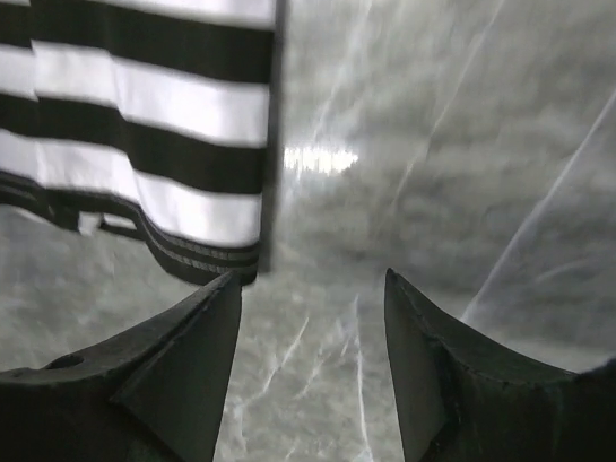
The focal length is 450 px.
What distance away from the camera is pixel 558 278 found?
0.141m

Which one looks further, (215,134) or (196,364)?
(215,134)

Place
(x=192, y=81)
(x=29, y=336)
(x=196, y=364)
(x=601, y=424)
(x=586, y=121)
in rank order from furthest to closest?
(x=29, y=336) → (x=192, y=81) → (x=586, y=121) → (x=196, y=364) → (x=601, y=424)

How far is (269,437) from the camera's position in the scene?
23.1 centimetres

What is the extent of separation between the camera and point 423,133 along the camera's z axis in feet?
0.463

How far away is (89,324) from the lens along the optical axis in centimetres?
25.5

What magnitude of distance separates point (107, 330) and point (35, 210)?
76mm

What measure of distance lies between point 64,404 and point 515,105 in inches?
5.11

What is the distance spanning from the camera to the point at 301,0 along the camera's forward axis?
0.461ft

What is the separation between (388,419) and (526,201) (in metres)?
0.113

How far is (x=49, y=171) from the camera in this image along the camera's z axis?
19.7cm

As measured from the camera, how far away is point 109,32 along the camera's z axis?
6.53 inches

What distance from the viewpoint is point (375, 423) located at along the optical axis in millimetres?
197

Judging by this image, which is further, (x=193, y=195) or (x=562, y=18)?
(x=193, y=195)

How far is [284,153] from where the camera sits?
16.4cm

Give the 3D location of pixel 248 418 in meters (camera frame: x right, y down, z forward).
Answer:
(-0.031, 0.097, 0.232)

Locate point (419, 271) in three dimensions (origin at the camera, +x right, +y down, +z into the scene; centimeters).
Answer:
(4.1, 1.5, 16.0)

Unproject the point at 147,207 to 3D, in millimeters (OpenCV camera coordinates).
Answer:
(-65, -10, 183)

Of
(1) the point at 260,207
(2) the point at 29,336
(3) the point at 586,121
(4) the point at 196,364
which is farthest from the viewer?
(2) the point at 29,336

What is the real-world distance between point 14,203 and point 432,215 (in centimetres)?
20.2

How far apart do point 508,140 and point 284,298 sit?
0.108 metres

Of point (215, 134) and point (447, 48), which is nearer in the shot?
point (447, 48)

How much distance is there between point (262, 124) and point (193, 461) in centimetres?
10.9
